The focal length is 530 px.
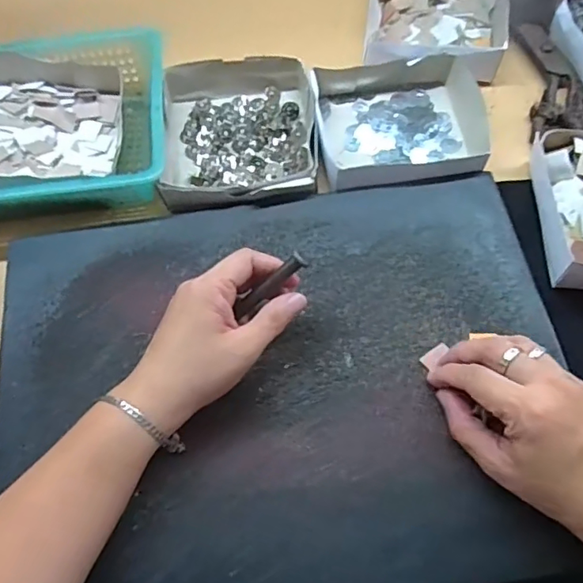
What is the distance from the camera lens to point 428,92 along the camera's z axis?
1.685 ft

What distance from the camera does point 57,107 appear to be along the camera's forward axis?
19.11 inches

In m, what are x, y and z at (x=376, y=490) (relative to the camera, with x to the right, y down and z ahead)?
(0.055, 0.130, 0.351)

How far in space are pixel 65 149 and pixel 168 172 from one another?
0.323ft

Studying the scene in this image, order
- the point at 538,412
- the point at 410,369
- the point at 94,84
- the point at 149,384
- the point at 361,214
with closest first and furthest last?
the point at 538,412
the point at 149,384
the point at 410,369
the point at 361,214
the point at 94,84

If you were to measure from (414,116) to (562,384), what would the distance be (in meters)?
0.29

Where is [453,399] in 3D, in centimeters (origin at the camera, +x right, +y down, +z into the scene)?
(10.7, 7.2, 35.7)

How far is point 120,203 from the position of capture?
460 mm

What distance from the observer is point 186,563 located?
0.33m

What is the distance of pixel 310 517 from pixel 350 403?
0.08 meters

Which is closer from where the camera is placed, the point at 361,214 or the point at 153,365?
the point at 153,365

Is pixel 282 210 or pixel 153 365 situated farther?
pixel 282 210

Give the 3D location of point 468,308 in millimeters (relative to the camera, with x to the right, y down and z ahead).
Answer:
(133, 12, 402)

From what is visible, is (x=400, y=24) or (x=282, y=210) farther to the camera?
(x=400, y=24)

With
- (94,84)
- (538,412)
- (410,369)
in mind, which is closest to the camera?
(538,412)

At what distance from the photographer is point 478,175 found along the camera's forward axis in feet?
1.48

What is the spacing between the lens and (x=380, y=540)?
1.120 feet

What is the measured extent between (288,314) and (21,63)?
1.145 ft

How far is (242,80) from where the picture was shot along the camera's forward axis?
0.51 meters

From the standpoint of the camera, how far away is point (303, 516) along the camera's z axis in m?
0.35

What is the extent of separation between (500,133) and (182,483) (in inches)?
16.01

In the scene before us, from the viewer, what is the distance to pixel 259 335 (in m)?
0.35
